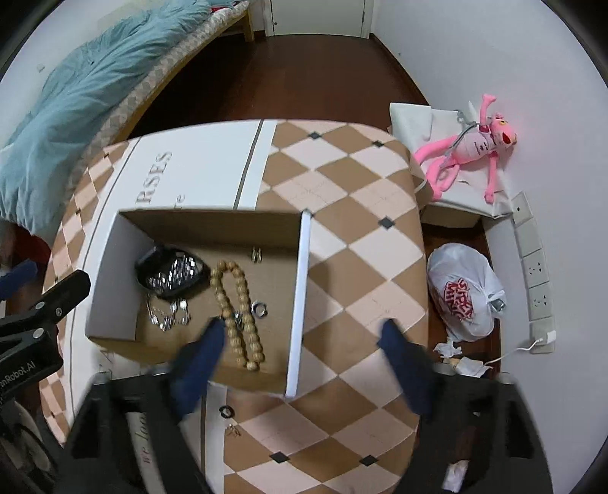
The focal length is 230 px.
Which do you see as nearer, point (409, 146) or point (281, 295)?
point (281, 295)

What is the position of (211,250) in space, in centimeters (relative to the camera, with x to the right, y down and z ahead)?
(-9.0, -0.8, 22.1)

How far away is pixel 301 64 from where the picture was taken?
3.678ft

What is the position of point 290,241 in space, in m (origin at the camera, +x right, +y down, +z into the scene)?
(-0.010, -0.014, 0.201)

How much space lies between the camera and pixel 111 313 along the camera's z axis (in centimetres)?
15.9

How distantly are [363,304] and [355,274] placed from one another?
0.029m

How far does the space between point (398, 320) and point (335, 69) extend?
1.531m

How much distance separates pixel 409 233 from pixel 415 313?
82mm

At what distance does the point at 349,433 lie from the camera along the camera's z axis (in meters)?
0.164

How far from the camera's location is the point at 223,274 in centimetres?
21.4

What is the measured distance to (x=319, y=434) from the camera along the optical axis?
165mm

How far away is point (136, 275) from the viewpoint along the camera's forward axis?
18.7 cm

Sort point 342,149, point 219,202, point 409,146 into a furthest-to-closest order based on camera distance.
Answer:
point 409,146 > point 342,149 > point 219,202

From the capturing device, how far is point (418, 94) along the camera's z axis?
3.035ft

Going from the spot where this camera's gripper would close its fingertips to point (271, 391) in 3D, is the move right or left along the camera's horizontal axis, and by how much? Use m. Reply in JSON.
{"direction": "left", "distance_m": 0.019}

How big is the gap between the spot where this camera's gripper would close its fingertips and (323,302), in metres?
0.079

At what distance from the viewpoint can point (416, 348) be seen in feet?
0.270

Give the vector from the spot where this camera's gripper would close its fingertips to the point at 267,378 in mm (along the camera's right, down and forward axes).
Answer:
(-27, 55, 31)

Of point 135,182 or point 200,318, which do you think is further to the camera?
point 135,182

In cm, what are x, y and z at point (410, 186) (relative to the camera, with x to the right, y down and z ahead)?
(12.8, -8.6, 24.7)

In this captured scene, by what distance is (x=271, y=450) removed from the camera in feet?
0.524

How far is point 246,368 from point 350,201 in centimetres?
19.2

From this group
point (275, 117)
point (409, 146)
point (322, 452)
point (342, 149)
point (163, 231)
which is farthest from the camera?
point (275, 117)

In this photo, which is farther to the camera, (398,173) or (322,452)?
(398,173)

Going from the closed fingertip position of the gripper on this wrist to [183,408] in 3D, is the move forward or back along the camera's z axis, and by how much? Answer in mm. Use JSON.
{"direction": "back", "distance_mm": 67}

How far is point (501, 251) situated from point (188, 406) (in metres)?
0.811

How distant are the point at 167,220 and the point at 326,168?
0.178 metres
